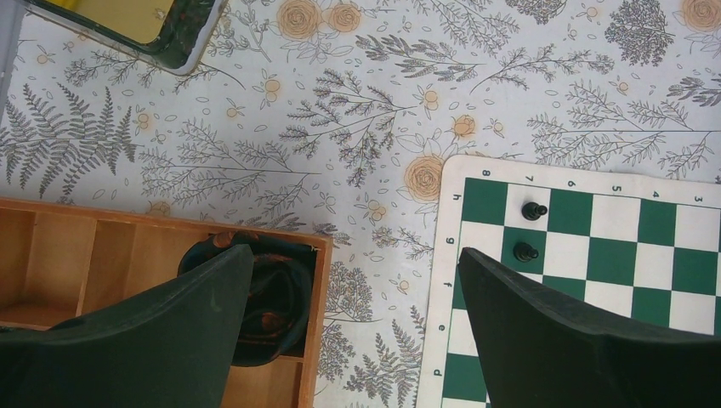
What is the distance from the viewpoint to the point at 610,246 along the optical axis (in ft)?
1.010

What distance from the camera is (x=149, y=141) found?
1.041 feet

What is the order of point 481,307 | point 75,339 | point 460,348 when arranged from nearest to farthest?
point 75,339, point 481,307, point 460,348

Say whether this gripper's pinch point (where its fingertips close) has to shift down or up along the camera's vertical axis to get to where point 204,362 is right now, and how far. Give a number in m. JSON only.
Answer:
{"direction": "down", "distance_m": 0.025}

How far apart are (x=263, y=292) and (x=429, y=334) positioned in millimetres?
142

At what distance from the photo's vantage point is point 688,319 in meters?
0.305

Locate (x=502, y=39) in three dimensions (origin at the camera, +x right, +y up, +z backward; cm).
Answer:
(12.4, 14.9, -32.1)

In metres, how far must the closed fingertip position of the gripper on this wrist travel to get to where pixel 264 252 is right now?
0.116

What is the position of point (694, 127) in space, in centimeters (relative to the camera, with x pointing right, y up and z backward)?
(29.0, 7.0, -31.6)

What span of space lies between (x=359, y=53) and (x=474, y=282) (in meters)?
0.255

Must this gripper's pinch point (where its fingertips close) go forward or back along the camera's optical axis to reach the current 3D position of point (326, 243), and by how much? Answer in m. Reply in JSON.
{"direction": "forward", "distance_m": 0.119}

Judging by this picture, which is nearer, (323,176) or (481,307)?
(481,307)

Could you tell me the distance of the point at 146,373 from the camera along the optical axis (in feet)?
0.246

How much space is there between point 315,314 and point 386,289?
73 millimetres

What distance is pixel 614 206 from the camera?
1.016 feet

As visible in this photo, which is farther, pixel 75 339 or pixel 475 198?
pixel 475 198

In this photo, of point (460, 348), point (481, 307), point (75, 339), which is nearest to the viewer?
point (75, 339)

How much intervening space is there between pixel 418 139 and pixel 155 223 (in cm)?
21.8

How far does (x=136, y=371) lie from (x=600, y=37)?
1.317 ft

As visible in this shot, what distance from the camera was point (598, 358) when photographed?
0.062 m

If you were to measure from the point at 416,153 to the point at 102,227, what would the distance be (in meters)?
0.253

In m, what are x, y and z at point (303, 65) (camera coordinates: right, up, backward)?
(-0.052, 0.126, -0.320)

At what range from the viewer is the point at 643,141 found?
0.315 metres

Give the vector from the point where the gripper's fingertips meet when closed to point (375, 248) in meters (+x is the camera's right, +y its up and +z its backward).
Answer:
(0.013, -0.016, -0.161)

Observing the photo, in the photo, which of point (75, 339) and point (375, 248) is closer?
point (75, 339)

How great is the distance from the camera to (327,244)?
0.879ft

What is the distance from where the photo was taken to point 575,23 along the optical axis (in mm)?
321
